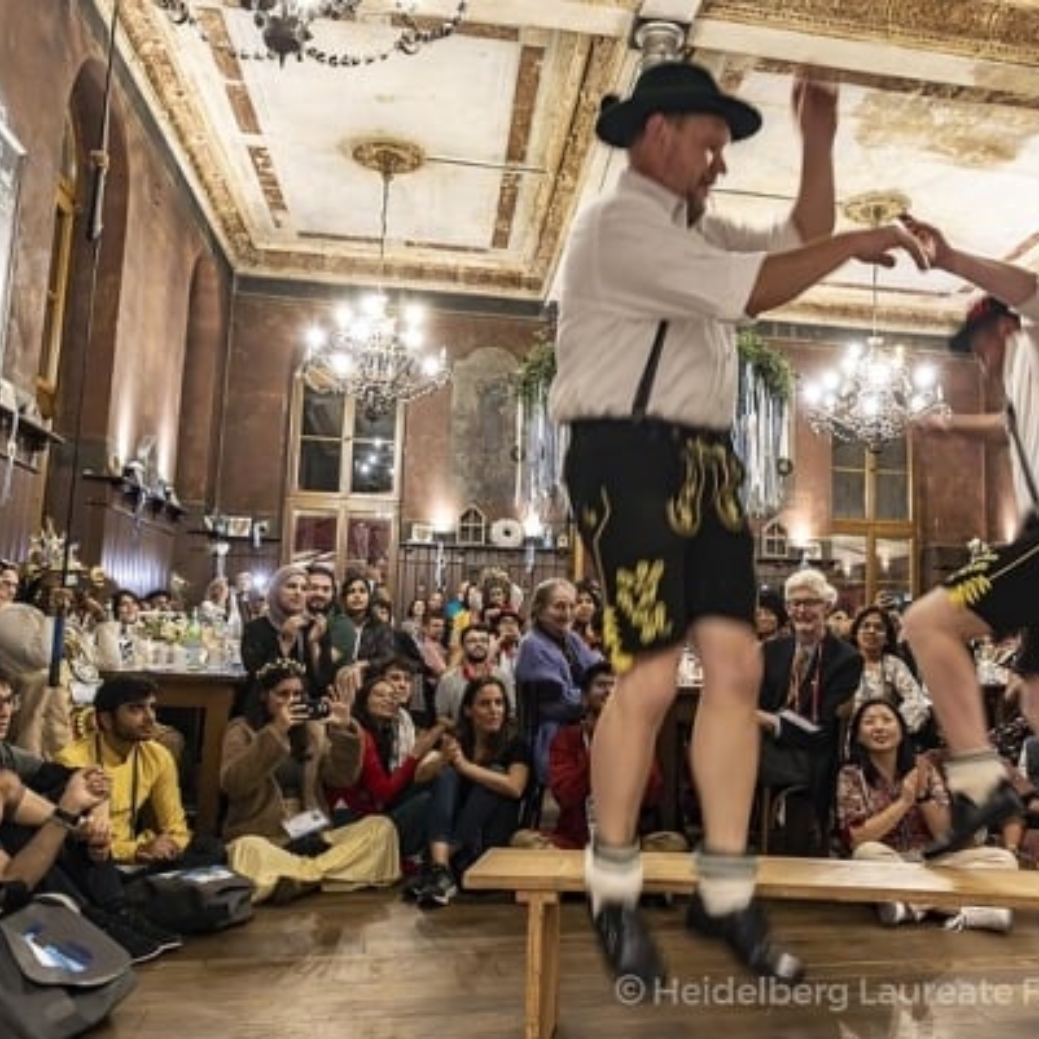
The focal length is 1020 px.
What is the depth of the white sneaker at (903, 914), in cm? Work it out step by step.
Opposite edges: (876, 915), (925, 914)
Real span across the line of sight ≈ 17.3 cm
Span in pixels = √((925 − 876)² + (915 − 914)²) = 49 px
Distance from the camera = focal length × real span / span in pixels = 1020 × 17.3 / 49 = 360.1 cm
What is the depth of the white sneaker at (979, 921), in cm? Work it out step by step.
Opposite edges: (947, 919), (1013, 922)
Real span across the line of sight ≈ 23.0 cm
Span in pixels = √((1013 − 947)² + (922 − 919)²) = 66 px
Distance from the camera = focal length × real span / span in pixels = 1020 × 23.0 / 66 = 355.5 cm
